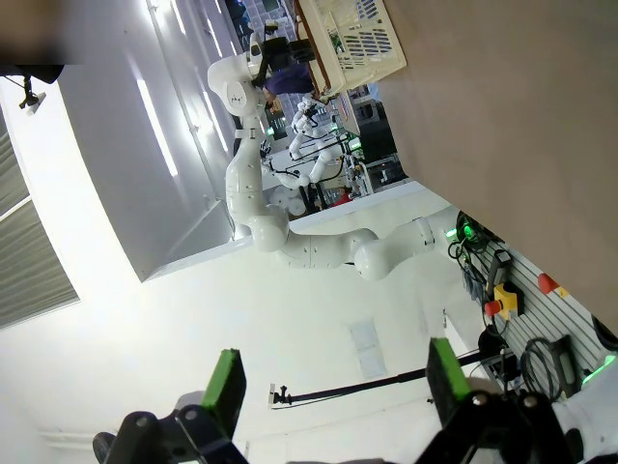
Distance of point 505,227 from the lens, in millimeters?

About 541 millimeters from the camera.

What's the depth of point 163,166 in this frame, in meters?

That's 2.948 meters.

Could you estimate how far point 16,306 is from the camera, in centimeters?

Somewhere near 241.1 centimeters.

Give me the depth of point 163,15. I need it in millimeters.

Roughly 3558 millimeters from the viewpoint.

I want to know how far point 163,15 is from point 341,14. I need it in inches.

I get 167.0 inches.

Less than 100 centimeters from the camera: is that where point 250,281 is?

no

